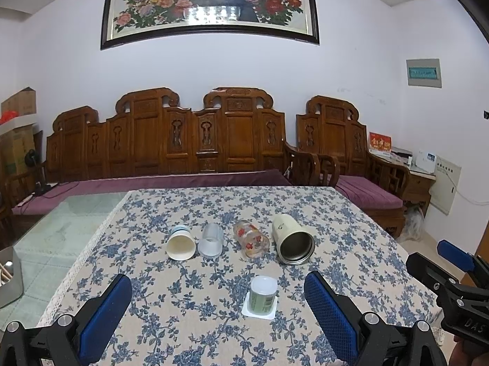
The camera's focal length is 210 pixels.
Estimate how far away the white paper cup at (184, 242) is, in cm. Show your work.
Physical span ≈ 6.9 cm
Edges: (166, 243), (195, 242)
Span in the image = √((195 - 166)² + (243 - 242)²) = 29 px
Depth = focal length × physical span / span in the image = 210 × 6.9 / 29 = 50.0 cm
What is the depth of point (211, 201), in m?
0.812
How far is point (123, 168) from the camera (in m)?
1.540
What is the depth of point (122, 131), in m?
1.471
